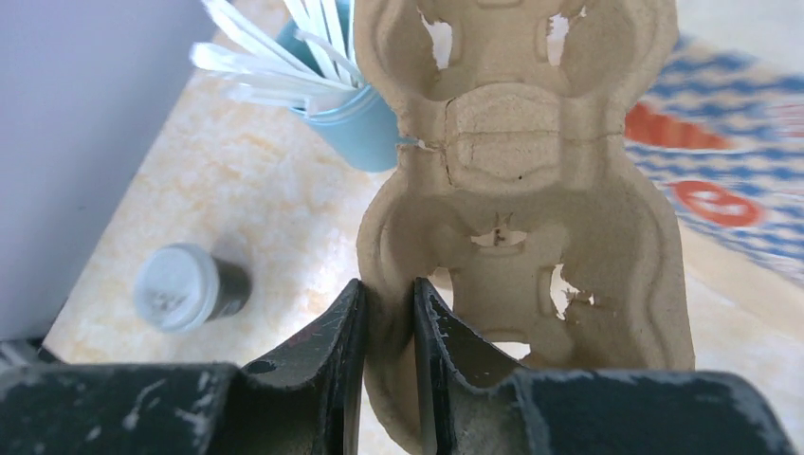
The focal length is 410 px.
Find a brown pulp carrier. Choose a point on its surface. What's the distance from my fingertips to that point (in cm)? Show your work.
Where the fingertips would meet: at (391, 287), depth ≈ 14.9 cm
Brown pulp carrier: at (522, 191), depth ≈ 13.4 cm
Forward = object depth - fingertip depth = 13.4 - 14.9 = -1.5 cm
Right of the fingertips ≈ 4.3 cm
Down from the fingertips ≈ -3.3 cm
Total distance = sqrt(forward^2 + right^2 + down^2) = sqrt((-1.5)^2 + 4.3^2 + (-3.3)^2) = 5.6 cm
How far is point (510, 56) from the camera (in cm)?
17.3
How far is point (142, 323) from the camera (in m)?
0.52
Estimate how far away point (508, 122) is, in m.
0.13
